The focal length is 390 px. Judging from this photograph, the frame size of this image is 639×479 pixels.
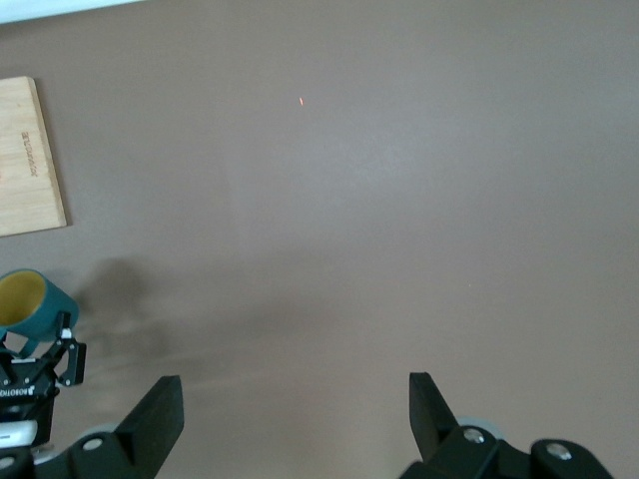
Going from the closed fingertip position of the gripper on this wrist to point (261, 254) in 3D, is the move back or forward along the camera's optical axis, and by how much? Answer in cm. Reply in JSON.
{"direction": "forward", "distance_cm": 47.3}

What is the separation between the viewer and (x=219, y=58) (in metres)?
0.61

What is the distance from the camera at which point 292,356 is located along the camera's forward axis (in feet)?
2.14

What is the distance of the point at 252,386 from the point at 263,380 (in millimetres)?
22

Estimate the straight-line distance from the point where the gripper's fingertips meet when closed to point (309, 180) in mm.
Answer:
489

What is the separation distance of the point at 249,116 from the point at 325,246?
0.800 feet

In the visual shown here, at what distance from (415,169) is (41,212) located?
0.61 metres

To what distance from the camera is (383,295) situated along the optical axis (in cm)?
64.4

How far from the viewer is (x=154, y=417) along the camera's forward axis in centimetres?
12.5

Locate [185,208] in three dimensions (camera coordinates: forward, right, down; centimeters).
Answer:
(62.9, -22.3, -5.4)

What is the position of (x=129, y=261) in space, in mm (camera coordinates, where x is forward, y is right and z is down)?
(637, -319, 35)

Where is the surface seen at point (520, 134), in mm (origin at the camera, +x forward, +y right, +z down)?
(621, 322, -173)

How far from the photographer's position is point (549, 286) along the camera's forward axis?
64.4 centimetres

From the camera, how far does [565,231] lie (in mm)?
635

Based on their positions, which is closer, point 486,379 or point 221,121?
point 221,121

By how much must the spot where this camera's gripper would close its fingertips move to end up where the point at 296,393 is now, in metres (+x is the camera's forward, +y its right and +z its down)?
(0.494, -0.033, 0.201)

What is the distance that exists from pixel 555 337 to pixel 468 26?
53.3 cm

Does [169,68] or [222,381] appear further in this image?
[222,381]

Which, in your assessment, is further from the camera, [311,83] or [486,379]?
[486,379]

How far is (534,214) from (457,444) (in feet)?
2.05

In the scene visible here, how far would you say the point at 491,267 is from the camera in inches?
25.21

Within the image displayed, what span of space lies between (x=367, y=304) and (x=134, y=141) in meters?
0.47

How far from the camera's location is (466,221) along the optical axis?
2.078 feet

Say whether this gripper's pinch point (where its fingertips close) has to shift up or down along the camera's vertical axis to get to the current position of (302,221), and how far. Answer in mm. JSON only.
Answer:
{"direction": "up", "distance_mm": 92}

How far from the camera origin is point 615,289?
644 millimetres
